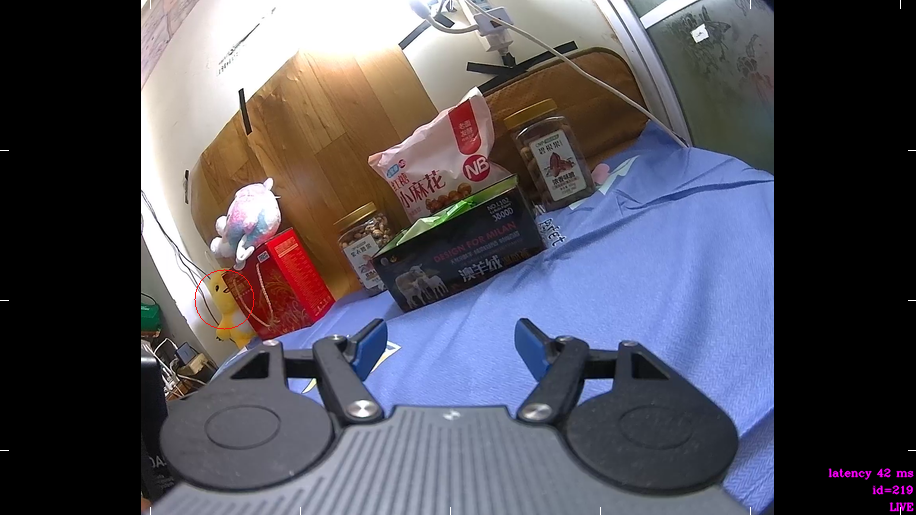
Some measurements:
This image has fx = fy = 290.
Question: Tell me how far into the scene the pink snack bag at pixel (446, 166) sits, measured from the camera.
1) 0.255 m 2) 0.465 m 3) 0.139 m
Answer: 2

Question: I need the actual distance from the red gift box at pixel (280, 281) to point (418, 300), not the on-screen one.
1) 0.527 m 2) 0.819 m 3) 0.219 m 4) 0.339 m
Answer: 4

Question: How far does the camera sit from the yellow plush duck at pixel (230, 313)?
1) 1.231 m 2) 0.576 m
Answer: 2

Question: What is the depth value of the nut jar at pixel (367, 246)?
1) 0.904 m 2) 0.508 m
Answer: 2

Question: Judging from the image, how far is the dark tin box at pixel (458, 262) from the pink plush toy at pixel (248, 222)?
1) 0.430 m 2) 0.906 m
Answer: 1

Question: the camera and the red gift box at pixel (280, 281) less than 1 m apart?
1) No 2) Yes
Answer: 2

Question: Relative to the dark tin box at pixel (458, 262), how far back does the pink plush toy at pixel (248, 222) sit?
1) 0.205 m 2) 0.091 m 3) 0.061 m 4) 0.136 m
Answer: 4

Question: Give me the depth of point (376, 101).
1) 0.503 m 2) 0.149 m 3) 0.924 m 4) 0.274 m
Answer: 1

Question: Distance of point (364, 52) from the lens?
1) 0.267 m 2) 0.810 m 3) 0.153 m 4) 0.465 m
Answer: 4

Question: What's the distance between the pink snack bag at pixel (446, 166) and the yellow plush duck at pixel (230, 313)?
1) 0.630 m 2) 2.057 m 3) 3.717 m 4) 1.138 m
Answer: 1

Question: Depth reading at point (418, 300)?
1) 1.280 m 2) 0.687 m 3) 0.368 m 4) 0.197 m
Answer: 3

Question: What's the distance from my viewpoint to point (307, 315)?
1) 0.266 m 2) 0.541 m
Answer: 2

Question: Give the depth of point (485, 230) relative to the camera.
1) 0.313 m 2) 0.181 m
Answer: 1

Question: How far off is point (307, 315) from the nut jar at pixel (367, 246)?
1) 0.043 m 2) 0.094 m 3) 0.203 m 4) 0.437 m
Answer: 3

